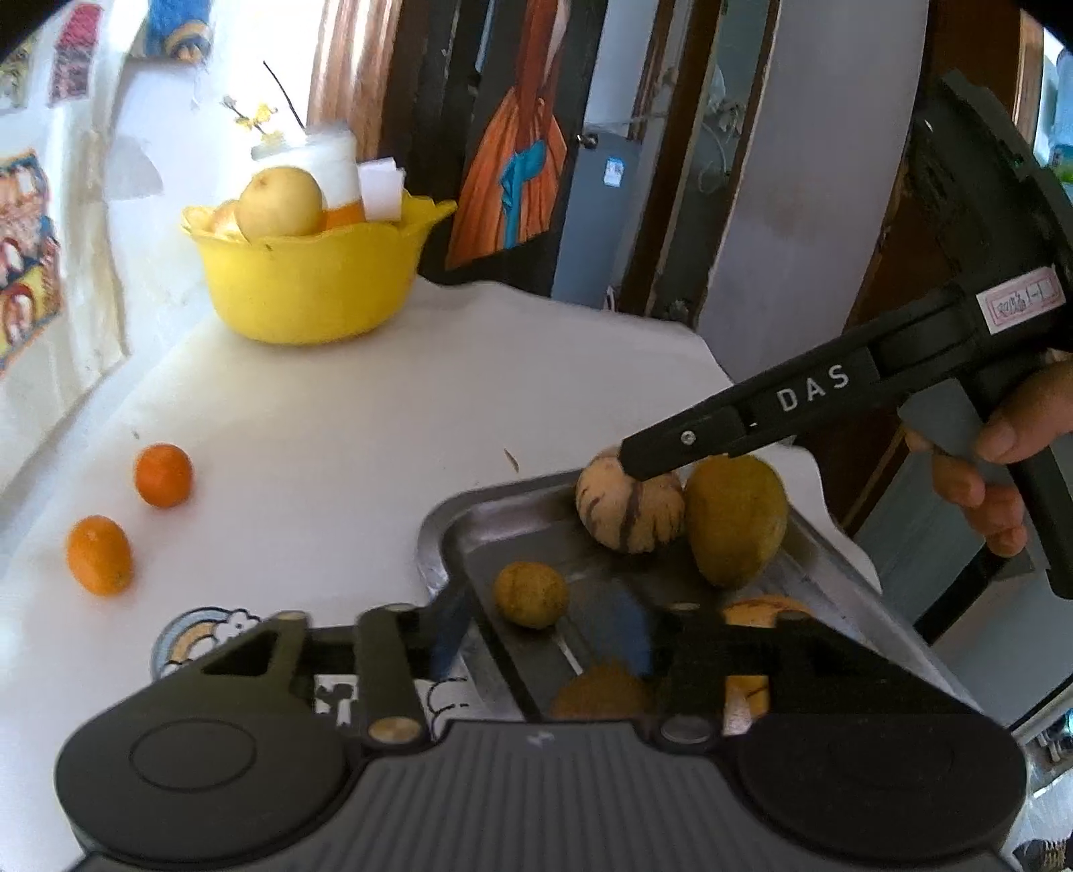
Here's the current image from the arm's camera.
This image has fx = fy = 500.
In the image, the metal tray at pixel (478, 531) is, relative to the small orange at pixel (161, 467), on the right.
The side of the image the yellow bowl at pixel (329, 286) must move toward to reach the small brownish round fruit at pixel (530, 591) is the right.
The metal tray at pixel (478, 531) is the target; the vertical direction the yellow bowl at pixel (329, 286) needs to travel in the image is down.
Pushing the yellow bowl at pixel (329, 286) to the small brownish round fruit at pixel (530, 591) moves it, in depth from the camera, closer
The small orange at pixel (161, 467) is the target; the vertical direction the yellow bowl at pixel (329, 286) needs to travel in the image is down.
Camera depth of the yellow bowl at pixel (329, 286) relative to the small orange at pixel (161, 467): farther.
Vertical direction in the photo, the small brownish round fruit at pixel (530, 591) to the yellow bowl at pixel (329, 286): up.
